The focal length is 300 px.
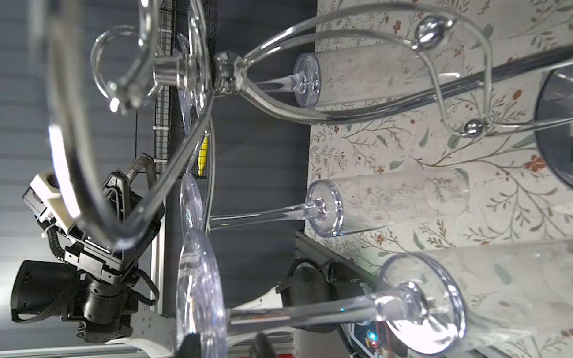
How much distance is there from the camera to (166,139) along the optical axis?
26.52 inches

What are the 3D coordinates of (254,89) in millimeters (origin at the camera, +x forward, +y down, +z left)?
(165, -47, 19)

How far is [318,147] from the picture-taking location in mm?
730

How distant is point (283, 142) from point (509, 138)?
1.689 feet

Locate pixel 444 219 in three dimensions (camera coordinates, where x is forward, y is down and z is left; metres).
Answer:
(0.416, 0.047, -0.189)

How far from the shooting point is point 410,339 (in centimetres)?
16.3

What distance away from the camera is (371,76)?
277 millimetres

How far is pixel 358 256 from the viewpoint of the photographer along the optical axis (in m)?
0.574

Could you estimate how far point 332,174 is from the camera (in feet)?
2.192

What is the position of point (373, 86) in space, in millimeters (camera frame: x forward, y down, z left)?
(281, -76, -72)

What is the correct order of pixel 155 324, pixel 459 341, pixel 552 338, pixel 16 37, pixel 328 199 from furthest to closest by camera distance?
pixel 16 37
pixel 155 324
pixel 552 338
pixel 328 199
pixel 459 341

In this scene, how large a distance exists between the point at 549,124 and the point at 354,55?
0.171m

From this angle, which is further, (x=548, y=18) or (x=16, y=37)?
(x=16, y=37)

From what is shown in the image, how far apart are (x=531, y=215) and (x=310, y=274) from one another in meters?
0.273

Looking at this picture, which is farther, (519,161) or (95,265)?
(519,161)

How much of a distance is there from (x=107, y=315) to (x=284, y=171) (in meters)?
0.561

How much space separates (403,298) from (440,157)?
1.008 feet

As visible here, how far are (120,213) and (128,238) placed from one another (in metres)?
0.203

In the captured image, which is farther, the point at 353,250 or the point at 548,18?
the point at 353,250

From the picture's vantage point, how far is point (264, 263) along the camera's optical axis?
816mm

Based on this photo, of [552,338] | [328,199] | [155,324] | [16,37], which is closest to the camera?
[328,199]

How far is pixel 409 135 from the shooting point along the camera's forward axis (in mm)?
475

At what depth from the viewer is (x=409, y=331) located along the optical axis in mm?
162
